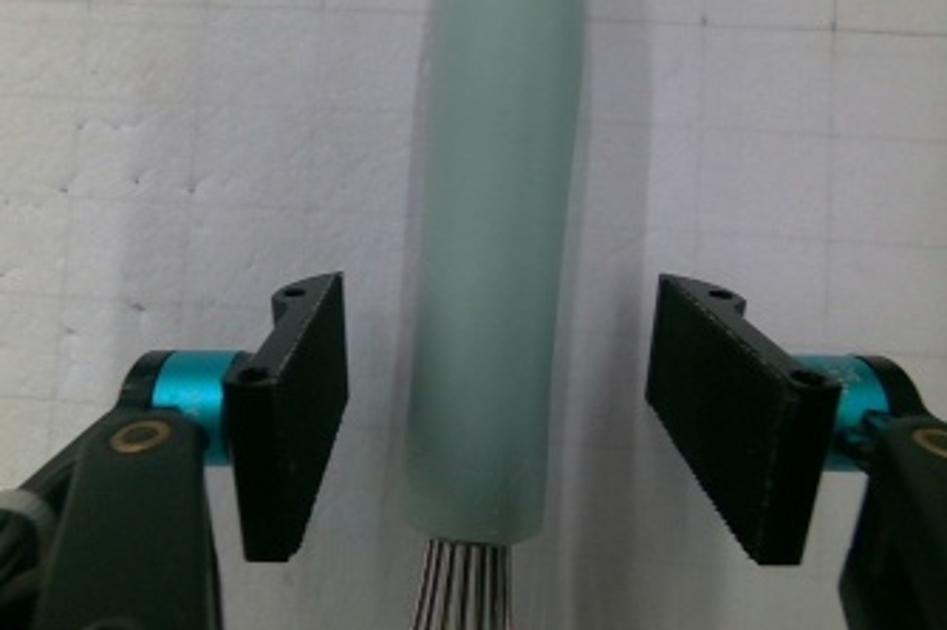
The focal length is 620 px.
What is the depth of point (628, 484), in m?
0.112
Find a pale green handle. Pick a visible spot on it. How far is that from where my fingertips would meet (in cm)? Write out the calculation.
Where the fingertips would meet: at (493, 331), depth ≈ 11.4 cm
Pale green handle: at (504, 66), depth ≈ 9.6 cm
Ahead = object depth − fingertip depth = 9.6 − 11.4 = -1.8 cm
Right of the fingertips ≈ 0.0 cm
Down from the fingertips ≈ -4.3 cm
Straight-line distance = √(ahead² + right² + down²) = √((-1.8)² + 0.0² + (-4.3)²) = 4.7 cm
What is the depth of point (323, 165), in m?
0.117
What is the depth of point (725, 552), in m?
0.110
